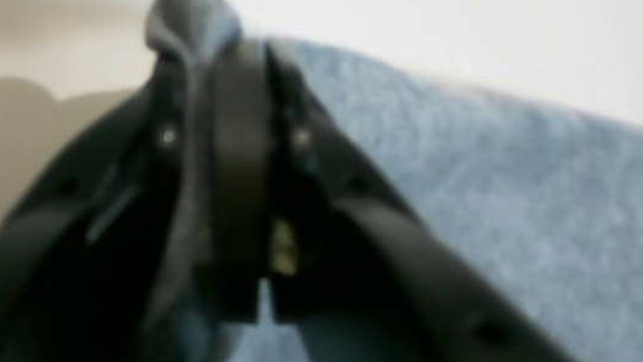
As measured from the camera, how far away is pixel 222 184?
9.5 cm

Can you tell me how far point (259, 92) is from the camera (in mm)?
106

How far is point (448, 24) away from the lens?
19.7 cm

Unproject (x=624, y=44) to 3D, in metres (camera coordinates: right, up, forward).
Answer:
(0.097, 0.045, 0.228)

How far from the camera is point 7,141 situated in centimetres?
13.9

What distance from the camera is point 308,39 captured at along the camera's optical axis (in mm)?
175

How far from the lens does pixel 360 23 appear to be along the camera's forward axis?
0.18 meters

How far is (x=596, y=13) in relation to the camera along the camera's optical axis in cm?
22.4

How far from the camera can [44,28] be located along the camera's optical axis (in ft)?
0.47

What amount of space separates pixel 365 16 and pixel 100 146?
0.11 metres

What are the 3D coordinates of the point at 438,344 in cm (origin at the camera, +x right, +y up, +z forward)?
(1.0, -1.5, 6.5)

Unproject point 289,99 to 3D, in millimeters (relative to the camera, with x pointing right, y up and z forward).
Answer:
(-5, 13, 104)

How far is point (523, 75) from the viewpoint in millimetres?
208
